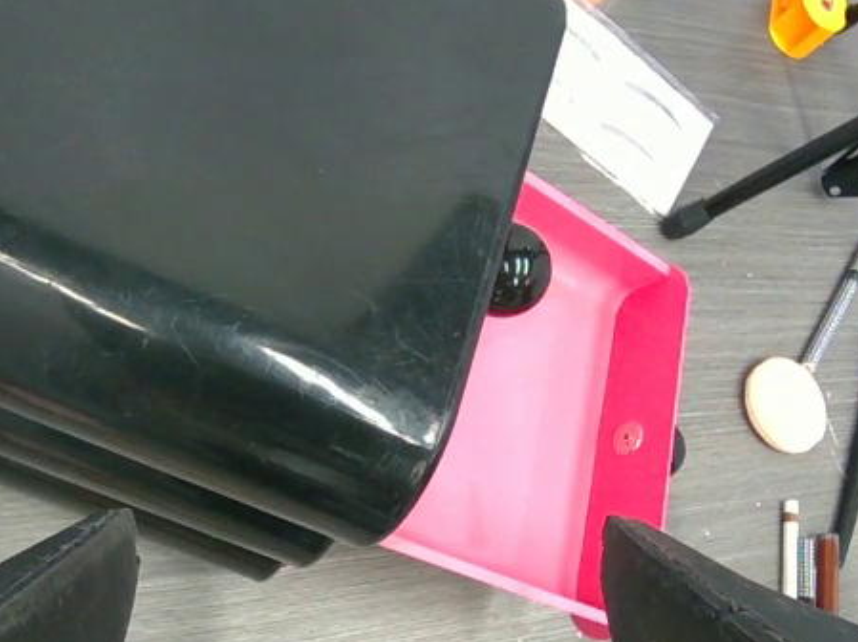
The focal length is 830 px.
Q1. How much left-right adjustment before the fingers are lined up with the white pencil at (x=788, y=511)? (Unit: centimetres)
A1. right 24.3

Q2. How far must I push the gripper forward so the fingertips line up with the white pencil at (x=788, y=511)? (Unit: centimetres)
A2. 19.1

